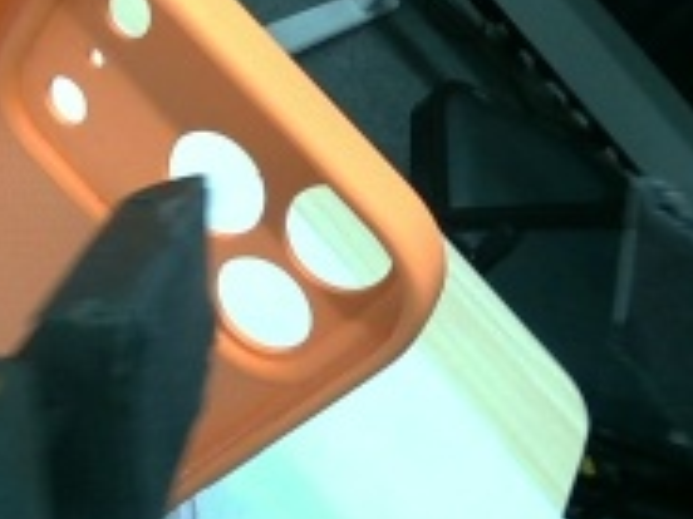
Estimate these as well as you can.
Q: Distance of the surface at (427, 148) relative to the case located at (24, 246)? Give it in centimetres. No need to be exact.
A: Close to 77 cm.
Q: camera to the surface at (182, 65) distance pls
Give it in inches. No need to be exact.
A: The surface at (182, 65) sits about 4 in away.
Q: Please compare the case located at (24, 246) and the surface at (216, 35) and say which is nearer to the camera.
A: the surface at (216, 35)
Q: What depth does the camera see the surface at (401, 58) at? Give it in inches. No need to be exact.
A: That's 67 in.
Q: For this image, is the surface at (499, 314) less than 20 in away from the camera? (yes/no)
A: Yes
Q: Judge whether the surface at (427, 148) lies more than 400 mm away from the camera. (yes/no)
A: Yes
